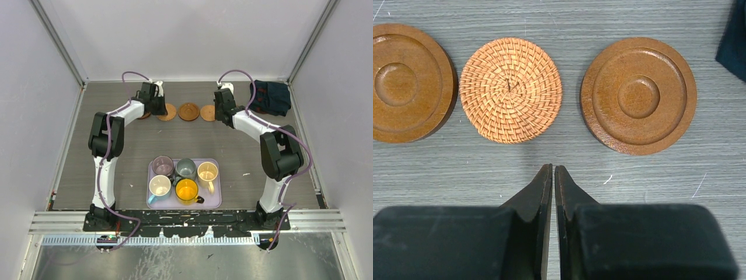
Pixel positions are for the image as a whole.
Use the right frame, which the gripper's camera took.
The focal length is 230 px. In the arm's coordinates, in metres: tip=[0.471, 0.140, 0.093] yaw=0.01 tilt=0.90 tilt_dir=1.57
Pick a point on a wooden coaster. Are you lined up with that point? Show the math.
Wooden coaster: pixel (637, 94)
Spot straight below the gripper: (553, 163)
Error right in the image ≈ 0.081 m
Error up in the image ≈ 0.066 m
Image right, in the arm's axes = (cos(yaw), sin(yaw)) = (cos(0.01), sin(0.01)) = (1.000, 0.010)
Image up, in the arm's axes = (-sin(yaw), cos(yaw)) = (-0.010, 1.000)
Move = error right × image right + error up × image up = 0.081 × (1.000, 0.010) + 0.066 × (-0.010, 1.000) = (0.080, 0.067) m
Goal = tip + move = (0.471, 0.140) + (0.080, 0.067) = (0.551, 0.207) m
Length of the move = √(0.080² + 0.067²) = 0.104 m
Lined up (within 0.02 m)? 0.104 ≥ 0.02, so no
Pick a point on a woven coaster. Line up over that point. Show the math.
Woven coaster: pixel (511, 89)
Spot straight below the gripper: (553, 163)
Error right in the image ≈ -0.039 m
Error up in the image ≈ 0.069 m
Image right, in the arm's axes = (cos(yaw), sin(yaw)) = (cos(0.01), sin(0.01)) = (1.000, 0.010)
Image up, in the arm's axes = (-sin(yaw), cos(yaw)) = (-0.010, 1.000)
Move = error right × image right + error up × image up = -0.039 × (1.000, 0.010) + 0.069 × (-0.010, 1.000) = (-0.040, 0.069) m
Goal = tip + move = (0.471, 0.140) + (-0.040, 0.069) = (0.431, 0.209) m
Length of the move = √((-0.040)² + 0.069²) = 0.080 m
Lined up to begin with (within 0.02 m)? 0.080 ≥ 0.02, so no
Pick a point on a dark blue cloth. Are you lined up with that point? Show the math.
Dark blue cloth: pixel (733, 41)
Spot straight below the gripper: (553, 163)
Error right in the image ≈ 0.169 m
Error up in the image ≈ 0.115 m
Image right, in the arm's axes = (cos(yaw), sin(yaw)) = (cos(0.01), sin(0.01)) = (1.000, 0.010)
Image up, in the arm's axes = (-sin(yaw), cos(yaw)) = (-0.010, 1.000)
Move = error right × image right + error up × image up = 0.169 × (1.000, 0.010) + 0.115 × (-0.010, 1.000) = (0.168, 0.117) m
Goal = tip + move = (0.471, 0.140) + (0.168, 0.117) = (0.639, 0.257) m
Length of the move = √(0.168² + 0.117²) = 0.205 m
Lined up (within 0.02 m)? 0.205 ≥ 0.02, so no
